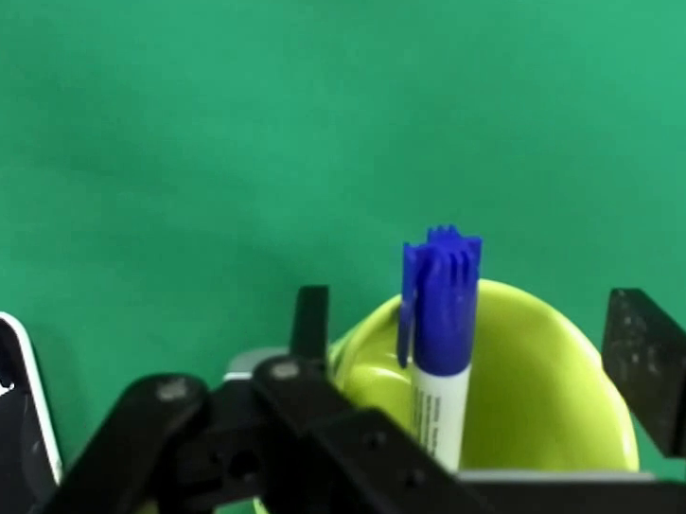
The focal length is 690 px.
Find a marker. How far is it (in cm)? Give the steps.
Pixel: (438, 308)
Opposite edges: (396, 344), (472, 350)
Apparent span = √((472 − 396)² + (350 − 344)²) = 76 px
Real span ≈ 1.9 cm
Distance from the camera = focal length × real span ÷ apparent span = 690 × 1.9 ÷ 76 = 17.2 cm
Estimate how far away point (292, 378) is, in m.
0.118
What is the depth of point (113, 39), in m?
0.285
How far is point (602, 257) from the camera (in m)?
0.325
